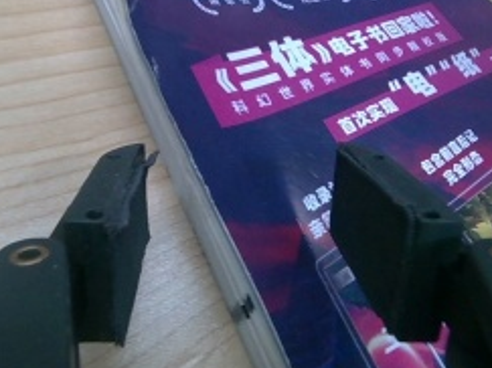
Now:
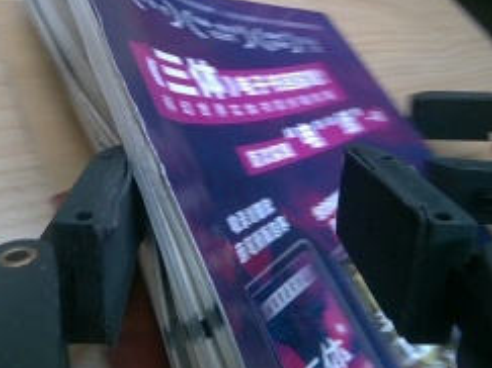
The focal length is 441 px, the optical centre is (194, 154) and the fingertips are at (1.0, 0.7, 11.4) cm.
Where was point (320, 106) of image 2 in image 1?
[430, 50]
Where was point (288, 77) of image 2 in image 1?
[392, 25]
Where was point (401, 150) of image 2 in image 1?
out of view
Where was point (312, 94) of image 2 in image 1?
[421, 38]
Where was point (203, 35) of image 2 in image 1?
[290, 6]
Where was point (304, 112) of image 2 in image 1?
[411, 60]
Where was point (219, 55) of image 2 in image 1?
[309, 22]
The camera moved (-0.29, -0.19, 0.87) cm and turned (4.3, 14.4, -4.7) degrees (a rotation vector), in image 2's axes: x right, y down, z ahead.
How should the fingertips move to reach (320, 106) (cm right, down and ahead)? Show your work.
Same point in image 1: (430, 50)
Lens distortion: small, but there's too little parallax to triangulate reliably
Estimated depth ≈ 18.9 cm
Right of the camera = (x − centre x) × depth / focal length = (320 − 194) × 18.9 / 441 = 5.4 cm
Down from the camera = (y − centre y) × depth / focal length = (106 − 154) × 18.9 / 441 = -2.1 cm
Offset = (right, down, depth) − fingertips = (5.4, -2.1, 18.9) − (1.0, 0.7, 11.4) = (4.4, -2.8, 7.5) cm
If I closed now, would that point be between the fingertips? no
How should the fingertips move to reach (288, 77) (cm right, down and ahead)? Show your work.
Same point in image 1: (392, 25)
Lens distortion: small, but there's too little parallax to triangulate reliably
Estimated depth ≈ 19.0 cm
Right of the camera = (x − centre x) × depth / focal length = (288 − 194) × 19.0 / 441 = 4.0 cm
Down from the camera = (y − centre y) × depth / focal length = (77 − 154) × 19.0 / 441 = -3.3 cm
Offset = (right, down, depth) − fingertips = (4.0, -3.3, 19.0) − (1.0, 0.7, 11.4) = (3.0, -4.0, 7.6) cm
If I closed now, would that point be between the fingertips? no
